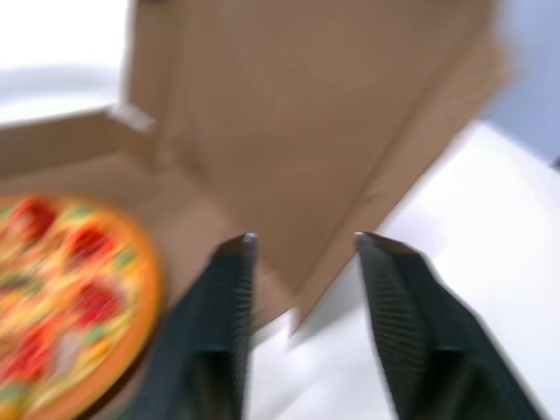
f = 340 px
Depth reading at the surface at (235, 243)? 8.7 centimeters
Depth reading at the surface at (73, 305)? 20.5 centimeters
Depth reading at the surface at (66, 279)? 21.5 centimeters
